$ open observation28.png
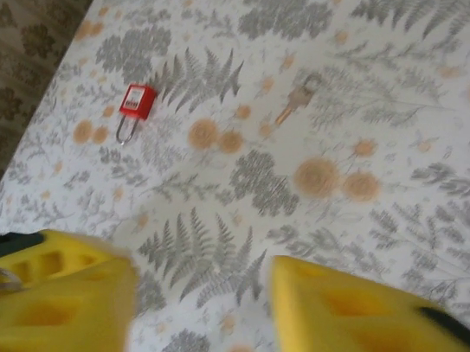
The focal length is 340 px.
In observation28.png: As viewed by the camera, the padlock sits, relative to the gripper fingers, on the left.
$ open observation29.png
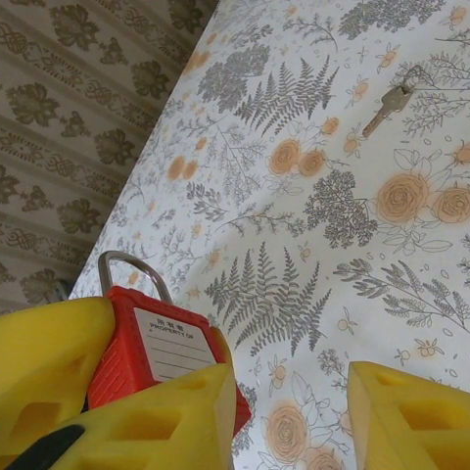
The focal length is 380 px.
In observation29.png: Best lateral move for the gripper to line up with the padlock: left.
